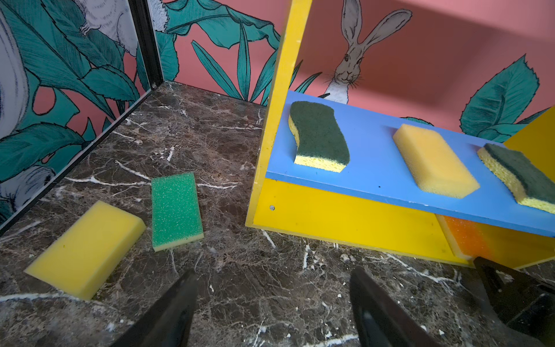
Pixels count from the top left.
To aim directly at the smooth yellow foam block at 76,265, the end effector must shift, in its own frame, down.
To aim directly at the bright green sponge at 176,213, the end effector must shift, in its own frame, down.
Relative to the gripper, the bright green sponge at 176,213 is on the left.
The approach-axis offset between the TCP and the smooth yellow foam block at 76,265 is 10.1 centimeters.
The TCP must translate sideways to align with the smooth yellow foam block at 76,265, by 23.3 centimeters left.
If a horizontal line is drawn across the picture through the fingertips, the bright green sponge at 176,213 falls above it.
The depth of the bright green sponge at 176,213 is 30.7 centimeters.
